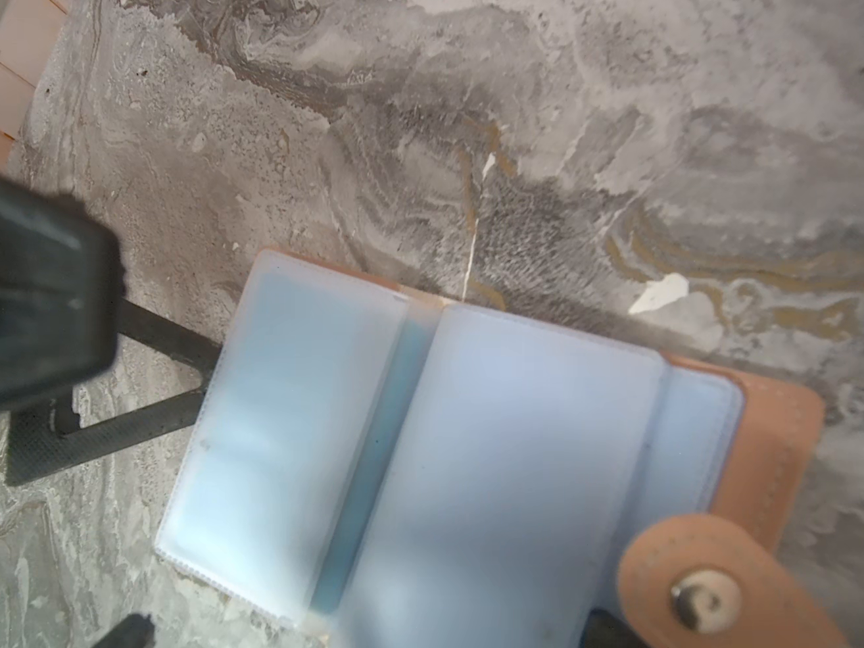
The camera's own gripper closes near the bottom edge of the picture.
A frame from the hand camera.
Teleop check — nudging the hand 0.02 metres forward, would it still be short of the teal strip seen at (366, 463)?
yes
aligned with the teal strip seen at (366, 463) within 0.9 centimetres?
no
